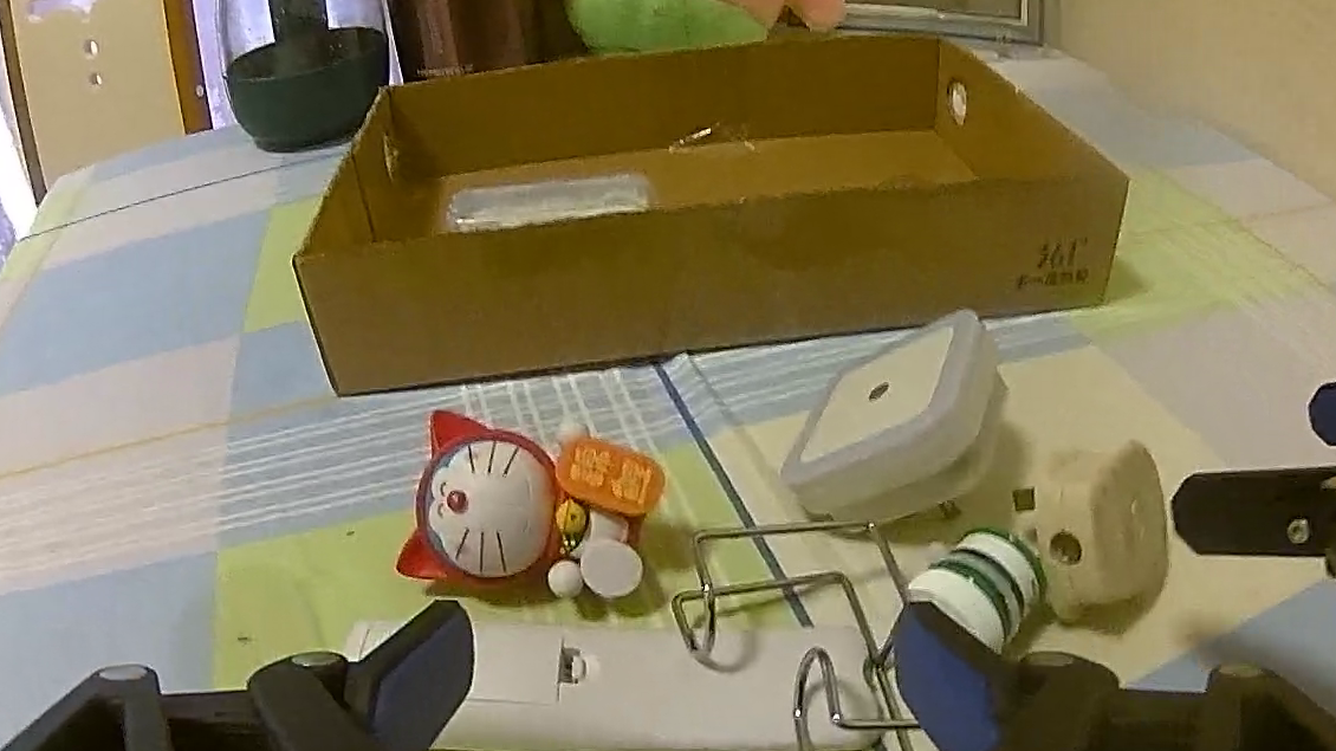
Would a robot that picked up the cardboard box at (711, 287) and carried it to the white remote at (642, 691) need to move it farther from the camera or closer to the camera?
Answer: closer
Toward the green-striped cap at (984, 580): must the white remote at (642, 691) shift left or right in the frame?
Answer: right
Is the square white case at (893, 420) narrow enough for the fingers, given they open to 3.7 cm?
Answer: no
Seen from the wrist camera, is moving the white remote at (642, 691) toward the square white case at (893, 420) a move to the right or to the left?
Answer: right
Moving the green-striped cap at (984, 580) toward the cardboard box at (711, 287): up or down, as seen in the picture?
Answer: up
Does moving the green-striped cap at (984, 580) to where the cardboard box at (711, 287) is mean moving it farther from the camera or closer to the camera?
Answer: farther
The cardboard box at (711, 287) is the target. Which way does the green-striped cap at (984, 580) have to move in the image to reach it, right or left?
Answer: left
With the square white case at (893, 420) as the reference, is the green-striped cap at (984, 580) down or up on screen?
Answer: down
